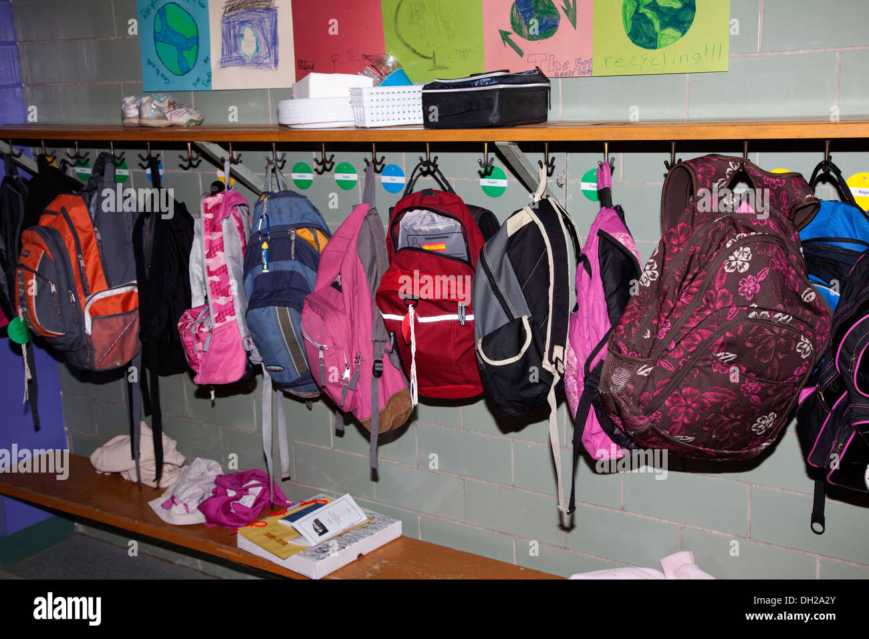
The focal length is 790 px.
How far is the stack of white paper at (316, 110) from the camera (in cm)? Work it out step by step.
Opposite edges: (277, 115), (353, 111)
Real size ~ 20.5 cm
Size in the image = sqrt((353 - 277)**2 + (115 - 111)**2) = 76 px
Distance from the camera = focal length * real size / size in the image = 790 * 20.5 / 76 = 213.1 cm
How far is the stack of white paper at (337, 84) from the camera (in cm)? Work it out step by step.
Opposite edges: (292, 86), (373, 83)
Real size ~ 22.2 cm
Size in the image = sqrt((373 - 292)**2 + (86 - 83)**2) = 81 px
Distance from the camera = focal length * real size / size in the image = 790 * 22.2 / 81 = 216.5 cm
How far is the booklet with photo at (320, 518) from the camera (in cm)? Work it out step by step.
Opposite edges: (280, 520), (367, 517)
Real size ~ 27.4 cm
Size in the image = sqrt((367 - 280)**2 + (520 - 517)**2) = 87 px
Distance from the camera = focal length * real size / size in the image = 790 * 27.4 / 87 = 248.8 cm
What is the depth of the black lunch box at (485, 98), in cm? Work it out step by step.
Opposite edges: (422, 106), (550, 94)
Real size ~ 30.6 cm
Size in the image = sqrt((550 - 422)**2 + (106 - 94)**2) = 129 px
Distance from the camera = focal length * real size / size in the image = 790 * 30.6 / 129 = 187.4 cm
